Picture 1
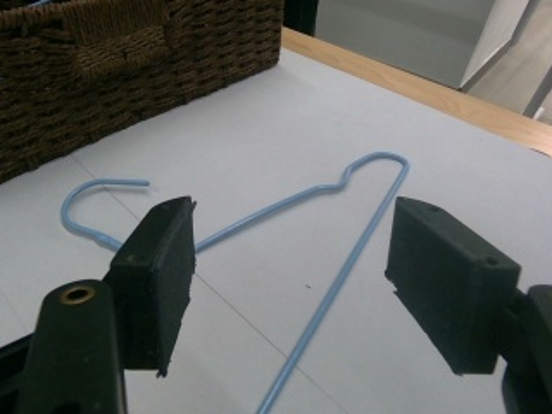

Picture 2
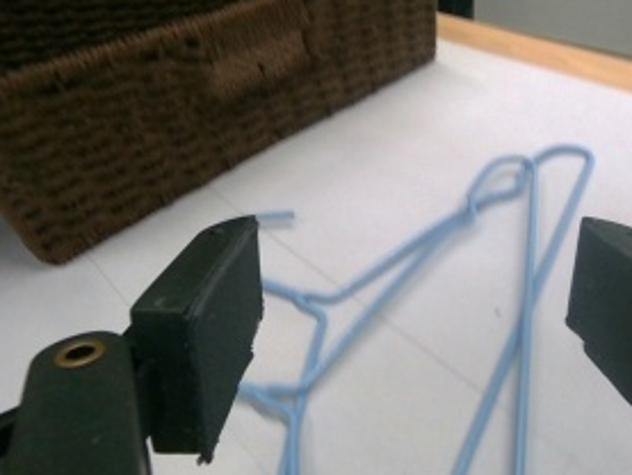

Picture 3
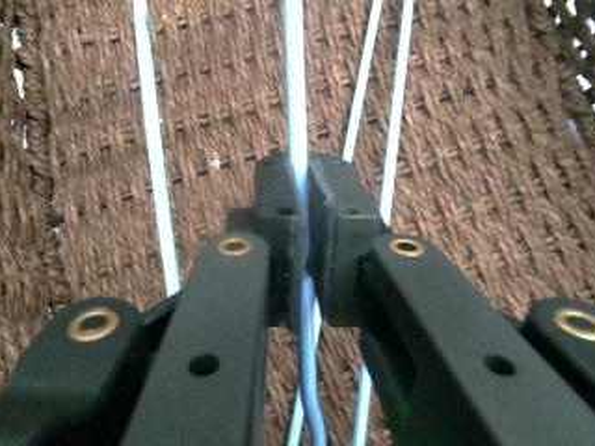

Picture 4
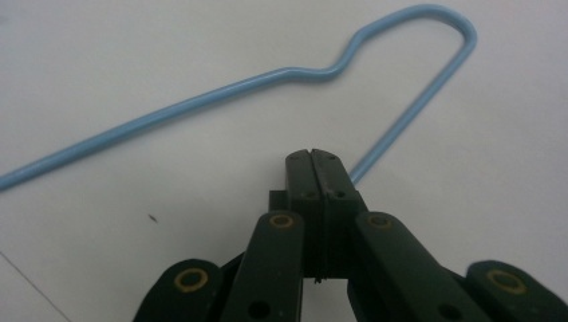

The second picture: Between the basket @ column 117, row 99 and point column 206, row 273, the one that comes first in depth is point column 206, row 273.
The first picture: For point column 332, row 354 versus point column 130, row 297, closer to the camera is point column 130, row 297.
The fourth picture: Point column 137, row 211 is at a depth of 0.11 metres.
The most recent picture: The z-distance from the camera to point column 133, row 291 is 0.10 metres.
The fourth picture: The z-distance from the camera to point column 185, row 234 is 0.11 metres.
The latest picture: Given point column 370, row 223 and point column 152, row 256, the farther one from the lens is point column 152, row 256.
